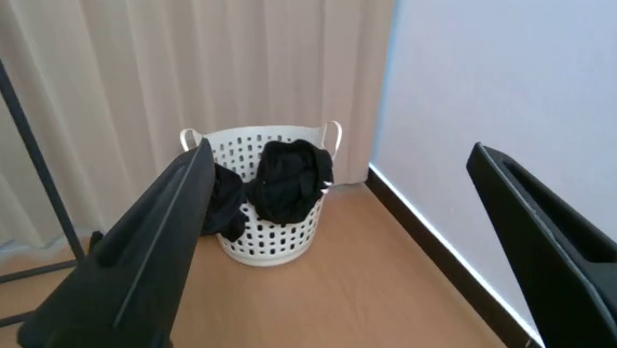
Looking through the camera, the surface at <580, 171> is about 667 mm away.
The surface at <359, 208> is at a depth of 1364 mm.
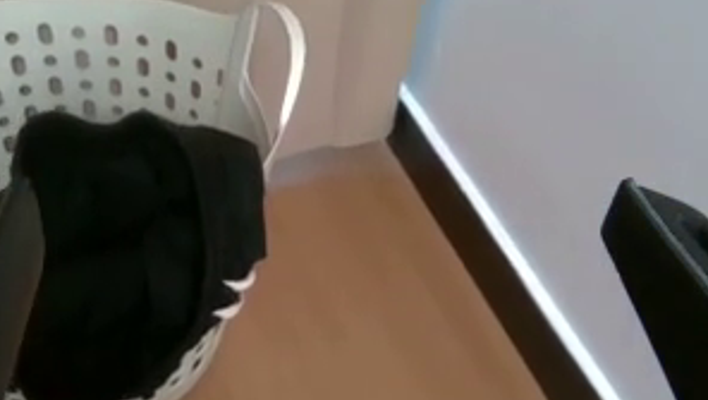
Looking through the camera, the surface at <94, 262> is about 554 mm away.
The surface at <345, 17> is at a depth of 946 mm.
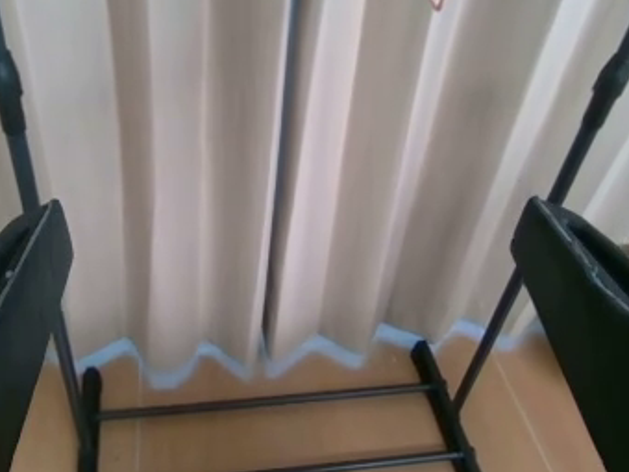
Looking through the camera, the surface at <250, 250> is about 1129 mm away.
The surface at <376, 458> is at a depth of 1250 mm.
